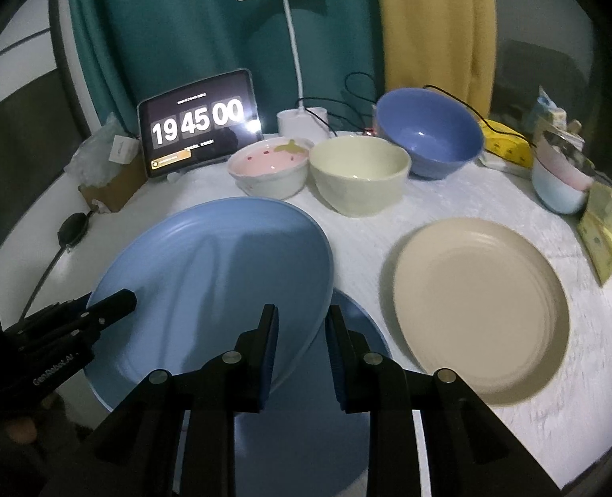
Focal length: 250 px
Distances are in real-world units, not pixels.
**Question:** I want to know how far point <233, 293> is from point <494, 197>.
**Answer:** The distance is about 36.9 centimeters.

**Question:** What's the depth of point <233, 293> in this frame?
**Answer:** Point <233, 293> sits about 18.5 centimeters away.

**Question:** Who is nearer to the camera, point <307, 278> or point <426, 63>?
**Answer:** Point <307, 278>.

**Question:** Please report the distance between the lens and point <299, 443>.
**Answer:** Roughly 12.7 centimeters.

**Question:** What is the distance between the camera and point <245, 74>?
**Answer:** That's 37.7 centimeters.

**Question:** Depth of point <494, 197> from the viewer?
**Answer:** About 28.1 centimeters from the camera.

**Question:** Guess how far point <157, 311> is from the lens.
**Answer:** I'd say 17.5 centimeters.

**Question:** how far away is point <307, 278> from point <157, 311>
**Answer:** About 13.2 centimeters, straight-line.

